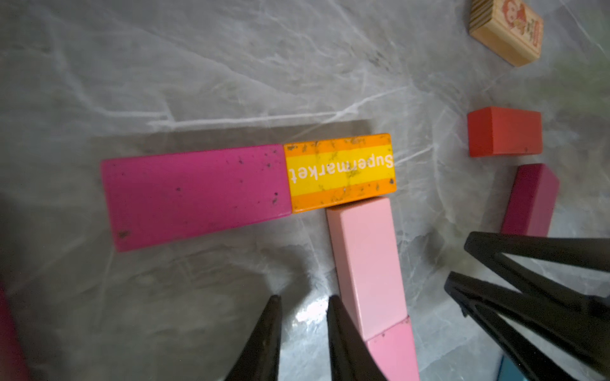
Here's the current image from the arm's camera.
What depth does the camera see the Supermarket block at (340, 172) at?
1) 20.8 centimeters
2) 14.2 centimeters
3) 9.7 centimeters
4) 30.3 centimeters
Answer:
3
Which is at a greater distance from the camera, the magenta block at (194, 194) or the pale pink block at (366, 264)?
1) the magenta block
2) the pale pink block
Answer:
2
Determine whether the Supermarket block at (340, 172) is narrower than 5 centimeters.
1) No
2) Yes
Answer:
2
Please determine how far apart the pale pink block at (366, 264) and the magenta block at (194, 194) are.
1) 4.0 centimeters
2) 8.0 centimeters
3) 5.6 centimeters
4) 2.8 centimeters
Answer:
2
